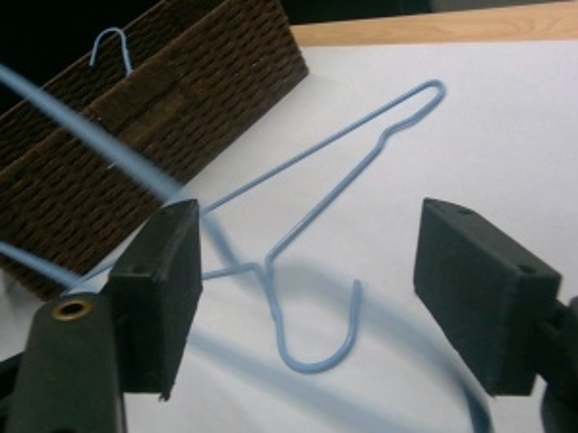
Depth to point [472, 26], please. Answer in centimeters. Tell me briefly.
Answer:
About 44.5 cm.
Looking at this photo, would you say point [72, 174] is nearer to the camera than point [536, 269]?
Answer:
no
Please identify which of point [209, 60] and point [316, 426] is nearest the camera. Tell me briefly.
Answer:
Going with point [316, 426].
